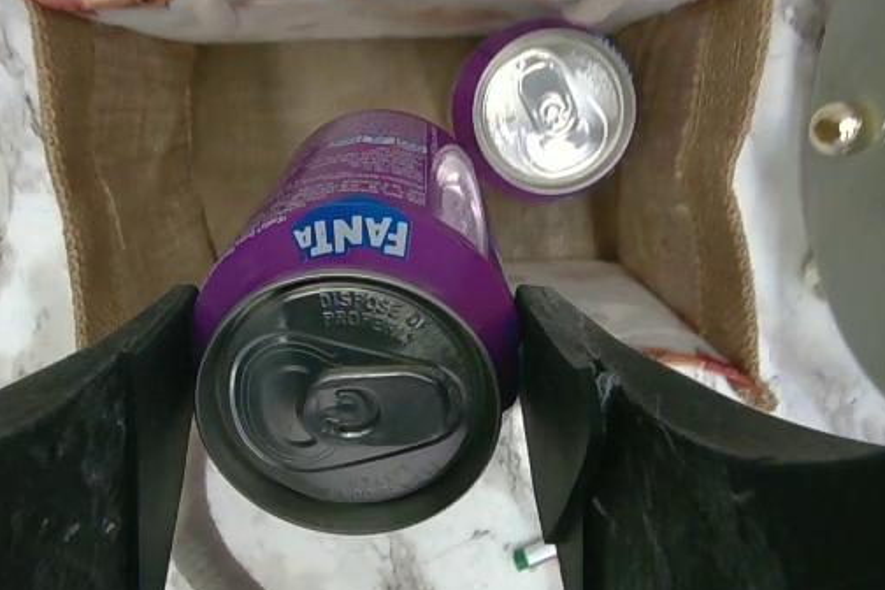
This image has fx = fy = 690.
<question>How far apart, point to point, are the purple Fanta can at [357, 325] and the bag at [185, 85]?</question>
<answer>It's about 24.7 cm.</answer>
<question>Does the purple Fanta can at [357, 325] fit in 4 cm of space side to side? Answer yes or no.</question>
<answer>no</answer>
<question>Give me the depth of the bag.</question>
<answer>I'd say 33.0 cm.</answer>
